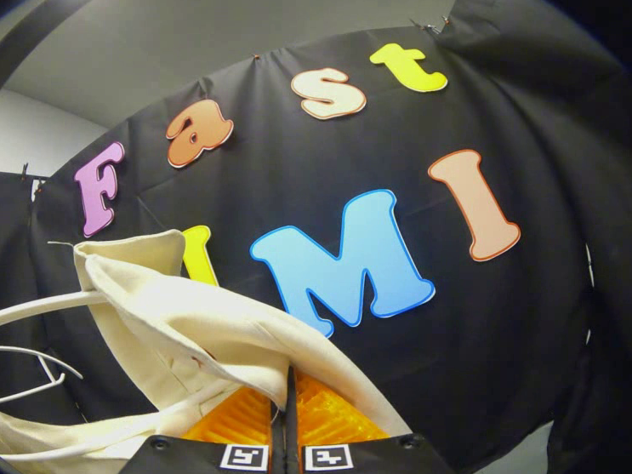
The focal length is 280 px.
[request] From pixel <63, 258>, how far is pixel <312, 80>? (in m) Digits only.
[reply] 1.111
[request] Is the camera closer to pixel <442, 193> than to pixel <68, 216>?
[reply] yes
[request] Estimate the distance between the camera and pixel <306, 72>. (in m) Digits only.
[reply] 0.711
[request] What is the depth value of pixel <173, 147>? (in m) Digits only.
[reply] 0.703
[request] am i right that pixel <63, 258> is further from camera than pixel <162, 91>
[reply] no
